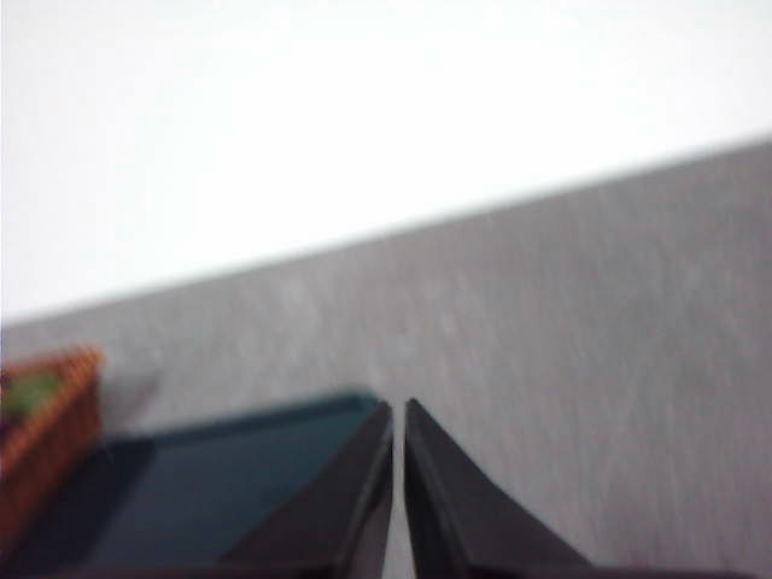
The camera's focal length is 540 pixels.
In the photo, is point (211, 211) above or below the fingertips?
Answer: above
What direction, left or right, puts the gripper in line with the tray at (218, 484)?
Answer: left
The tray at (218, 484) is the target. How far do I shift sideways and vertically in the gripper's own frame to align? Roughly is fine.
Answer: 5 in to the left; 8 in down
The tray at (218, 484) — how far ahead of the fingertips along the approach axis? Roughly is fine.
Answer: 8 in
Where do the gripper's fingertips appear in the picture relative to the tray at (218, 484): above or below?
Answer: above
